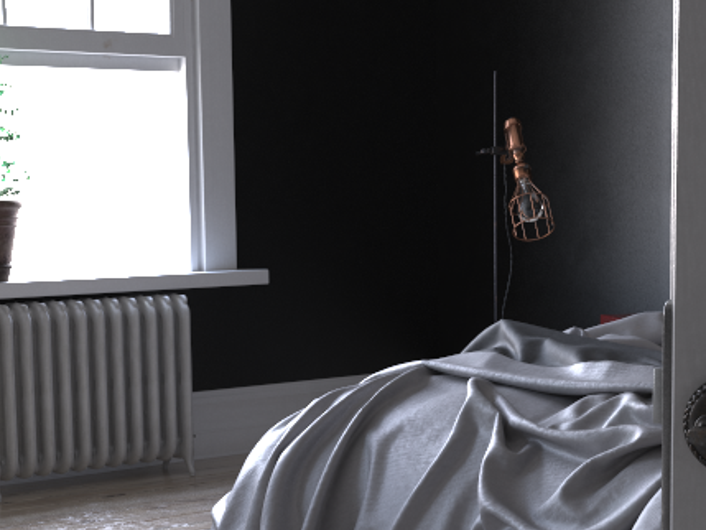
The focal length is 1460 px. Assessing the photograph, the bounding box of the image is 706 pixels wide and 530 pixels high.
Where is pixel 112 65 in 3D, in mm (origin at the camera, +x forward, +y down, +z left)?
(6632, -902, 1088)

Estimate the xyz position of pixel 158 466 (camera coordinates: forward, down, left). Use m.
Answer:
(6.78, 0.95, 0.91)

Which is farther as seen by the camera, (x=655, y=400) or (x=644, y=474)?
(x=644, y=474)

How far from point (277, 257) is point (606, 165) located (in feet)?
5.35

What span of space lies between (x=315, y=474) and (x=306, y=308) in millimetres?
3315

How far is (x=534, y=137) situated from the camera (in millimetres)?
7363

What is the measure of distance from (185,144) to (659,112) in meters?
2.15

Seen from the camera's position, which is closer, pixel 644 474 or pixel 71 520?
pixel 644 474

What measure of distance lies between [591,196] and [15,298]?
108 inches

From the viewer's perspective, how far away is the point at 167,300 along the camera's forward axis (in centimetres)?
647

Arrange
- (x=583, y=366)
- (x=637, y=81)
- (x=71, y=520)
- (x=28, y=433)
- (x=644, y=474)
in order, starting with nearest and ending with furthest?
(x=644, y=474) → (x=583, y=366) → (x=71, y=520) → (x=28, y=433) → (x=637, y=81)

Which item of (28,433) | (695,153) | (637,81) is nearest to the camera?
(695,153)

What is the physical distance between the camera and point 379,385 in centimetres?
434

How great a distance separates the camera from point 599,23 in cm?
702

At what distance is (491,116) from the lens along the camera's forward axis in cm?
760

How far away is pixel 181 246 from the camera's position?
690 centimetres

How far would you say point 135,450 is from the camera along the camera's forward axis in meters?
6.37

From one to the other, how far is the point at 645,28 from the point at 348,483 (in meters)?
3.49

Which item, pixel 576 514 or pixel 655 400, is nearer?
pixel 655 400

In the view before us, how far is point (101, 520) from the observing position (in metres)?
5.54

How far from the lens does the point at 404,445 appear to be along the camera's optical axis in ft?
13.1

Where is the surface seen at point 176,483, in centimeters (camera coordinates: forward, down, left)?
(635, 96, 78)

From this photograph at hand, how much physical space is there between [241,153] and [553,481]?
12.8ft
